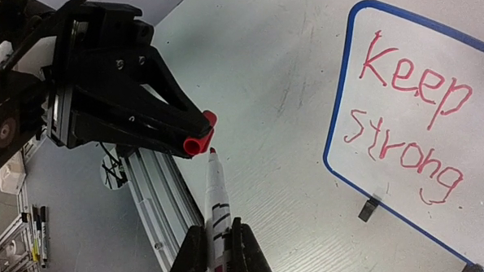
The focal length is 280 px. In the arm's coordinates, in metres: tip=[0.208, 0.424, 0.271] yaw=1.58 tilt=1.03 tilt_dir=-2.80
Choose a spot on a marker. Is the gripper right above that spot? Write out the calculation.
Marker: pixel (219, 221)
Where the gripper would land: (223, 238)
Error right in the picture ≈ -0.001 m
Error up in the picture ≈ 0.006 m
Picture right, in the arm's axes = (cos(yaw), sin(yaw)) = (cos(1.58), sin(1.58)) = (-0.009, 1.000)
Picture up, in the arm's axes = (-sin(yaw), cos(yaw)) = (-1.000, -0.009)
Move = error right × picture right + error up × picture up = -0.001 × (-0.009, 1.000) + 0.006 × (-1.000, -0.009) = (-0.006, -0.001) m
Goal = tip + move = (0.208, 0.424) + (-0.006, -0.001) = (0.202, 0.423) m
Length of the move = √((-0.006)² + (-0.001)²) = 0.006 m
Lined up (within 0.02 m)? 0.006 < 0.02, so yes
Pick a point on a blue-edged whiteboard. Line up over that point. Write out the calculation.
Blue-edged whiteboard: pixel (405, 143)
Where the gripper would land: (223, 238)
Error right in the picture ≈ 0.099 m
Error up in the picture ≈ 0.063 m
Picture right, in the arm's axes = (cos(yaw), sin(yaw)) = (cos(1.58), sin(1.58)) = (-0.009, 1.000)
Picture up, in the arm's axes = (-sin(yaw), cos(yaw)) = (-1.000, -0.009)
Move = error right × picture right + error up × picture up = 0.099 × (-0.009, 1.000) + 0.063 × (-1.000, -0.009) = (-0.064, 0.098) m
Goal = tip + move = (0.208, 0.424) + (-0.064, 0.098) = (0.144, 0.522) m
Length of the move = √((-0.064)² + 0.098²) = 0.117 m
Already lined up (within 0.02 m)? 0.117 ≥ 0.02, so no
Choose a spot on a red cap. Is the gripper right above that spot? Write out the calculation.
Red cap: pixel (194, 146)
Where the gripper would land: (223, 238)
Error right in the picture ≈ -0.036 m
Error up in the picture ≈ 0.051 m
Picture right, in the arm's axes = (cos(yaw), sin(yaw)) = (cos(1.58), sin(1.58)) = (-0.009, 1.000)
Picture up, in the arm's axes = (-sin(yaw), cos(yaw)) = (-1.000, -0.009)
Move = error right × picture right + error up × picture up = -0.036 × (-0.009, 1.000) + 0.051 × (-1.000, -0.009) = (-0.051, -0.036) m
Goal = tip + move = (0.208, 0.424) + (-0.051, -0.036) = (0.157, 0.388) m
Length of the move = √((-0.051)² + (-0.036)²) = 0.062 m
Lined up (within 0.02 m)? 0.062 ≥ 0.02, so no
